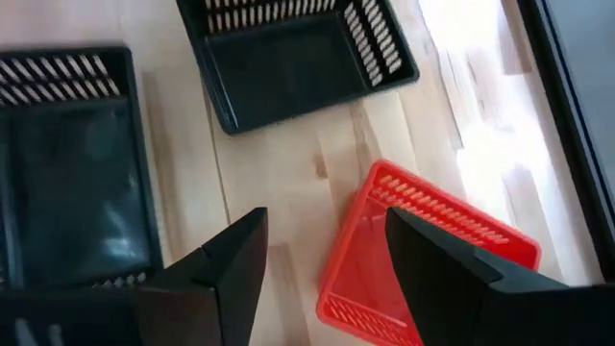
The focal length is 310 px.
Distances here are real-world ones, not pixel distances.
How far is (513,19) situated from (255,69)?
292mm

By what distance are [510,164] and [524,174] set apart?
0.02m

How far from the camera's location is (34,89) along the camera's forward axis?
7.67 inches

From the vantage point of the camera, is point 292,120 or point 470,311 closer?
point 470,311

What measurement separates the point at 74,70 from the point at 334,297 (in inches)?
9.05

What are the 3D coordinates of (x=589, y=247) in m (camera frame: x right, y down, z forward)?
(0.290, 0.076, 0.318)

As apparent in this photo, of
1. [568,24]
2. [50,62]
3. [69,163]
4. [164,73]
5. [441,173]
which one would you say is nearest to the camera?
[50,62]

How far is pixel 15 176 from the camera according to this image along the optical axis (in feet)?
0.66

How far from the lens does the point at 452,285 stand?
0.07 meters

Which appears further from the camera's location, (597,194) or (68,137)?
(597,194)

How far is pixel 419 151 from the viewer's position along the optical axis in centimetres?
28.5

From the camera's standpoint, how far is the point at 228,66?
252 mm

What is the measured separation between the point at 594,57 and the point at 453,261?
43.1 centimetres

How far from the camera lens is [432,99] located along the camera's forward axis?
297 mm

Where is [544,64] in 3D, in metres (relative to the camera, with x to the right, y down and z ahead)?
(0.256, -0.116, 0.334)

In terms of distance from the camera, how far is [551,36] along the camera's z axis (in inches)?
13.07

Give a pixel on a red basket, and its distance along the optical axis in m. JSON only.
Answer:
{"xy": [376, 262], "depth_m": 0.259}

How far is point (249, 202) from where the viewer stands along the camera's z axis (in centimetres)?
24.1
